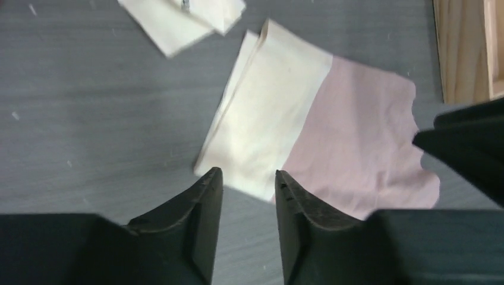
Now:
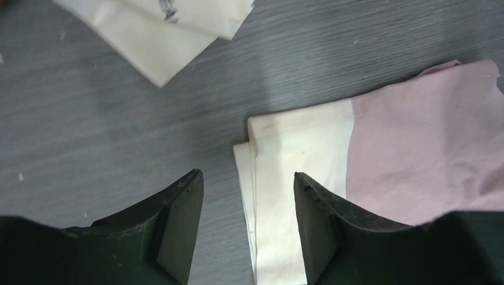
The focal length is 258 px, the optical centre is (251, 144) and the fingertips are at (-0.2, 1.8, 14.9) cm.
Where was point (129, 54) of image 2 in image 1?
[146, 26]
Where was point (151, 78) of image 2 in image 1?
[162, 47]
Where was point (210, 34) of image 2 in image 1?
[210, 27]
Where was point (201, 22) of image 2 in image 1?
[205, 15]
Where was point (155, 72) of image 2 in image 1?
[165, 45]
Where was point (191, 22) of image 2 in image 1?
[199, 14]
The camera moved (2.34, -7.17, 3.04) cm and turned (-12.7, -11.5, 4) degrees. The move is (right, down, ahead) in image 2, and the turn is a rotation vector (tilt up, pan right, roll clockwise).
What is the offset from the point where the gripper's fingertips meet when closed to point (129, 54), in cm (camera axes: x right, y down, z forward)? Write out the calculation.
Match in image 1: (146, 26)
Lens distortion: small
With the camera's turn undone = (146, 26) rotated by (12.7, 11.5, -4) degrees = (183, -34)
Shift in y = -34 − 54 = -88 px
Pixels from centre = -34 − 144 = -178 px
Depth = (focal length × move down − pixels from centre × move ahead) / shift = (258 × (-7.17) − (-178) × 3.04) / (-88) = (-1849.86 − (-541.12)) / (-88) = -1308.74 / (-88) = 14.9 cm
Right of the camera ≈ -7.2 cm
Down from the camera ≈ -5.3 cm
From the fingertips = (right, down, depth) − fingertips = (-7.2, -5.3, 14.9) − (-0.2, 1.8, 14.9) = (-7.0, -7.1, 0.0) cm
Would the fingertips close on that exact spot? no
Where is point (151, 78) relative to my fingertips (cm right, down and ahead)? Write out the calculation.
Match in image 1: (162, 47)
Lens distortion: small
With the camera's turn undone = (162, 47) rotated by (12.7, 11.5, -4) degrees = (202, -13)
Shift in y = -13 − 78 = -91 px
Pixels from centre = -13 − 144 = -157 px
Depth = (focal length × move down − pixels from centre × move ahead) / shift = (258 × (-7.17) − (-157) × 3.04) / (-91) = (-1849.86 − (-477.28)) / (-91) = -1372.58 / (-91) = 15.1 cm
Right of the camera = (x − centre x) × depth / focal length = (151 − 251) × 15.1 / 258 = -5.9 cm
Down from the camera = (y − centre y) × depth / focal length = (78 − 144) × 15.1 / 258 = -3.9 cm
From the fingertips = (right, down, depth) − fingertips = (-5.9, -3.9, 15.1) − (-0.2, 1.8, 14.9) = (-5.7, -5.7, 0.2) cm
Would the fingertips close on that exact spot? no
